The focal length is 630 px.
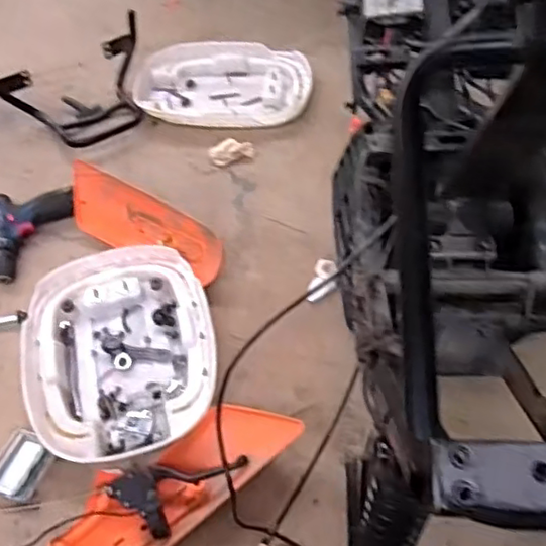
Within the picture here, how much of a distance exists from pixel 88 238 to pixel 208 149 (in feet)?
0.991

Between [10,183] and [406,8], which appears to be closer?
[406,8]

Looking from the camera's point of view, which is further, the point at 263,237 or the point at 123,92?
the point at 123,92

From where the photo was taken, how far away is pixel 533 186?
28.90 inches

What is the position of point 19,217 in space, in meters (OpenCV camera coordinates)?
(-0.463, -0.101, 1.119)

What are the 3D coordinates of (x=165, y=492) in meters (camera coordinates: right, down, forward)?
(-0.135, 0.274, 0.775)

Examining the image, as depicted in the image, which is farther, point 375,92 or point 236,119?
point 236,119

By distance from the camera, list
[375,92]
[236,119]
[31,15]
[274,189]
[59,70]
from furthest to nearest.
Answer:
1. [31,15]
2. [59,70]
3. [236,119]
4. [274,189]
5. [375,92]

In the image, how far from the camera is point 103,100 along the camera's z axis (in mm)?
1394

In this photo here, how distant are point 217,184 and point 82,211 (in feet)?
0.855

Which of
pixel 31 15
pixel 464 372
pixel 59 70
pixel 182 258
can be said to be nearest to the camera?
pixel 464 372

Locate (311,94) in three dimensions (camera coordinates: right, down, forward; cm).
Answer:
(8.2, -38.4, 135.3)

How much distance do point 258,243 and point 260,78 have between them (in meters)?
0.495

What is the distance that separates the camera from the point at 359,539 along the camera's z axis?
64.1cm

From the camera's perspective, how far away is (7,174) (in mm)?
1248

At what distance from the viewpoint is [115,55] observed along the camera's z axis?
4.599 feet

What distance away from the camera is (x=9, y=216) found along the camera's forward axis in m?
1.109

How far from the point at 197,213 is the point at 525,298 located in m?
0.653

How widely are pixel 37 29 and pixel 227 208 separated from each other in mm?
903

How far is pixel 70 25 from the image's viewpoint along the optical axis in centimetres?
164.9

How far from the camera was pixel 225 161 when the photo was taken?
1233 millimetres

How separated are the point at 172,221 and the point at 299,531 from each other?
574mm

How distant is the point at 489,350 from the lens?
665mm
